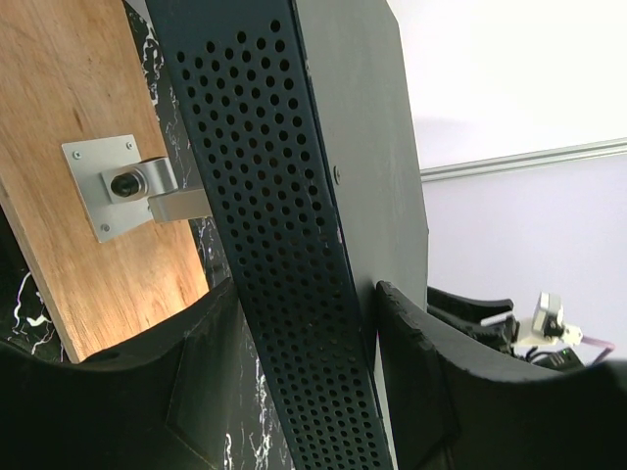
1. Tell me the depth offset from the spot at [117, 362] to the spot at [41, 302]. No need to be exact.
About 0.27 m.
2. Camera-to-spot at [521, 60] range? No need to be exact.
It's roughly 0.79 m from the lens.
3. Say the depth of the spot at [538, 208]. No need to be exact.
About 0.94 m.
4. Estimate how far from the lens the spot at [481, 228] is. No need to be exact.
The spot at [481, 228] sits about 0.99 m away.
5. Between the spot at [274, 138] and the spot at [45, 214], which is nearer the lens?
I'd say the spot at [274, 138].
